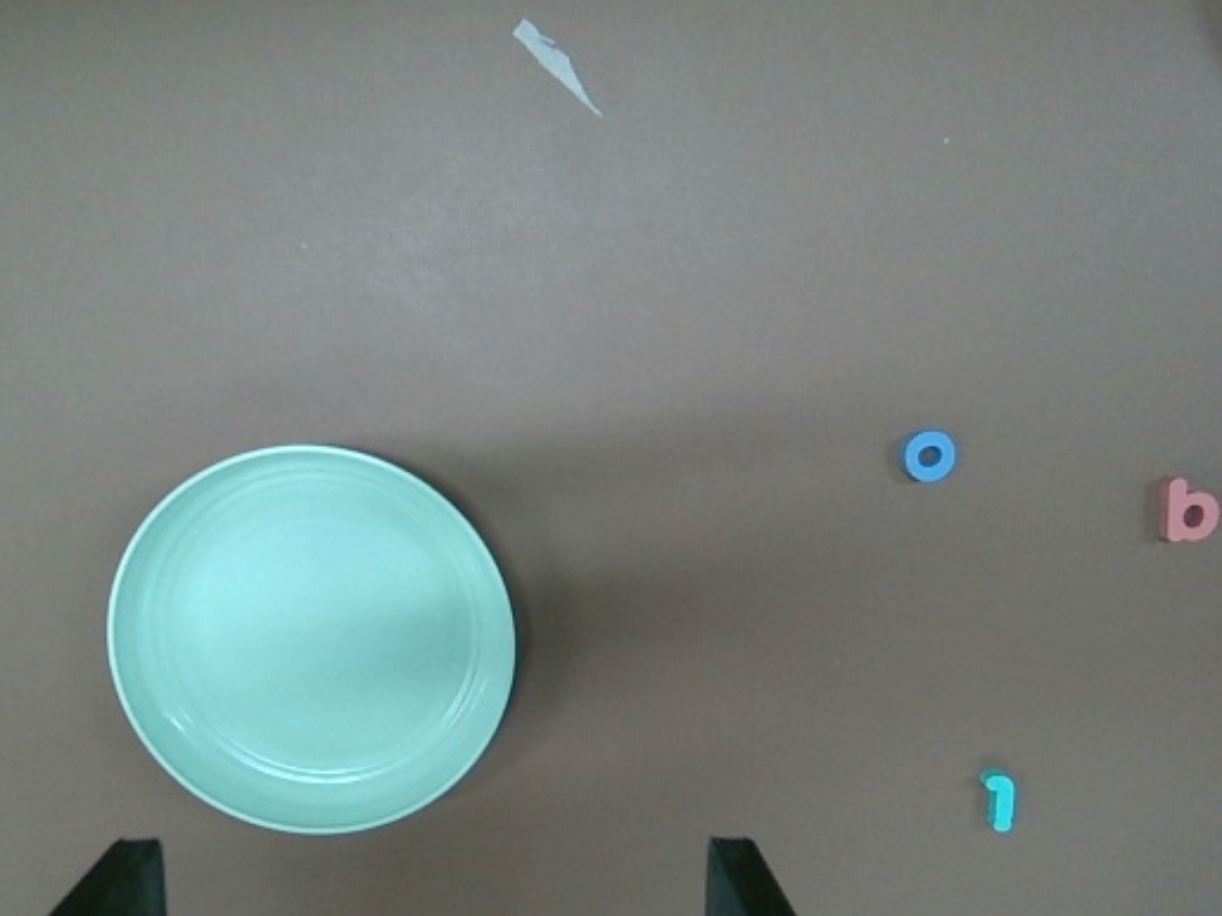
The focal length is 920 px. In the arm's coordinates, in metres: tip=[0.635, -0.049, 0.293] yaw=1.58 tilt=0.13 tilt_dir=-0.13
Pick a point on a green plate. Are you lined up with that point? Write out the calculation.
Green plate: at (312, 625)
Going straight down, the gripper lands at: (485, 505)
Offset right in the image ~ -0.090 m
Offset up in the image ~ -0.059 m
Image right, in the arm's axes = (cos(yaw), sin(yaw)) = (cos(1.58), sin(1.58)) = (-0.009, 1.000)
Image up, in the arm's axes = (-sin(yaw), cos(yaw)) = (-1.000, -0.009)
Move = offset right * image right + offset up * image up = -0.090 * (-0.009, 1.000) + (-0.059) * (-1.000, -0.009) = (0.060, -0.089) m
Goal = tip + move = (0.635, -0.049) + (0.060, -0.089) = (0.695, -0.138) m
Length of the move = sqrt(0.060**2 + (-0.089)**2) = 0.107 m
Lined up (within 0.02 m)? 0.107 >= 0.02, so no
